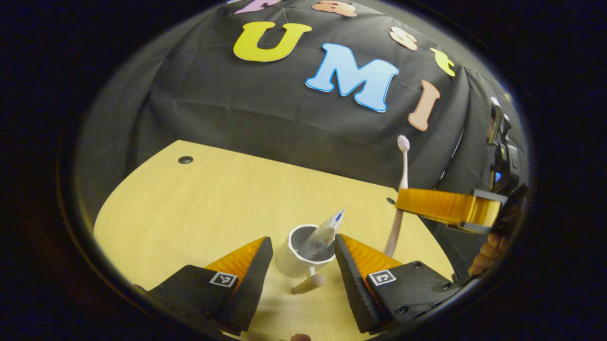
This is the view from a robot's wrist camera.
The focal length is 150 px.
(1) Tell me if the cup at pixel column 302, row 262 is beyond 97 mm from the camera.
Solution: yes
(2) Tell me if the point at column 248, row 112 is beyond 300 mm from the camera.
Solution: yes
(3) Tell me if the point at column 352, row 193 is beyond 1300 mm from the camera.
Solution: no
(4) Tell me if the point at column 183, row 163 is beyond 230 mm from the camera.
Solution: yes
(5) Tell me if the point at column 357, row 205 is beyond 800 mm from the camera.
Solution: no
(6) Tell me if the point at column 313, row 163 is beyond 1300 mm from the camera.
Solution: no
